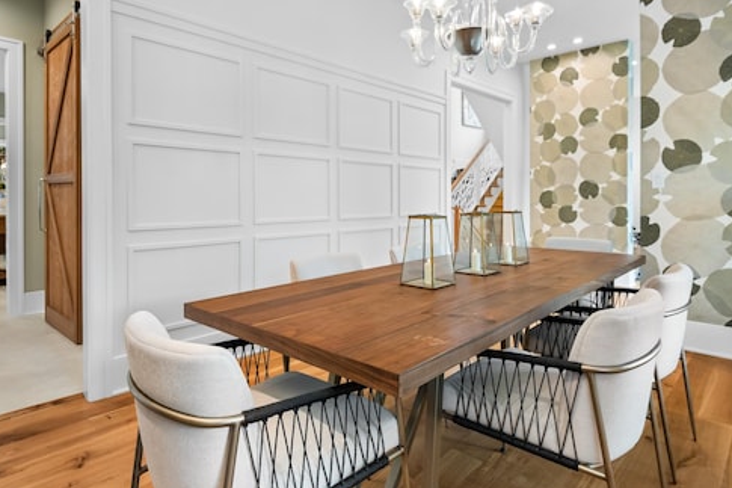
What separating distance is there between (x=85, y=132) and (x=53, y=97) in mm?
1763

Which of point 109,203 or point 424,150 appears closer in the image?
point 109,203

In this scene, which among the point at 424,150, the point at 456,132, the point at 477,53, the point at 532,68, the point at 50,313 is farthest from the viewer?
the point at 456,132

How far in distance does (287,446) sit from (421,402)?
522 millimetres

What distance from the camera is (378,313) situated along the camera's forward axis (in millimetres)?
1307

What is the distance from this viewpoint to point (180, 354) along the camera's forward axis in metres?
0.82

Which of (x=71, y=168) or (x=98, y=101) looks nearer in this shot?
(x=98, y=101)

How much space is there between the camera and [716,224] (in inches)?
119

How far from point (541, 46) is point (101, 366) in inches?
208

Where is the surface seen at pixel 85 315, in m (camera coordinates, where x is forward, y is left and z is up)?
(2.34, 1.44, -0.36)

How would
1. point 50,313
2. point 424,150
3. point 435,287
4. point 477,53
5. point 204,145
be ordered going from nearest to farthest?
point 435,287 → point 477,53 → point 204,145 → point 50,313 → point 424,150

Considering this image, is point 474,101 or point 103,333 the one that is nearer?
point 103,333

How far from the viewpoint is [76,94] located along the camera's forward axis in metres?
3.13

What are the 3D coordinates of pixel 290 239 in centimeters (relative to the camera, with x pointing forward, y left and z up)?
(331, 55, 4)

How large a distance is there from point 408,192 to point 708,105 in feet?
7.83

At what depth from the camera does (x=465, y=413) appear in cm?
136

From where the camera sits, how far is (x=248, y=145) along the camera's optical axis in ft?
9.80

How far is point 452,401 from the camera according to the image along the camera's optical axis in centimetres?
138

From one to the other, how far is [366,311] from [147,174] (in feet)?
5.99

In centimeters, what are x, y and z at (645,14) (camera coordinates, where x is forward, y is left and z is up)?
(323, -208, 171)

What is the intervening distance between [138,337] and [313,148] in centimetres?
268

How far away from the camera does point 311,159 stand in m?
3.40

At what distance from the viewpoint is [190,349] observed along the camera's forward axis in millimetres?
829
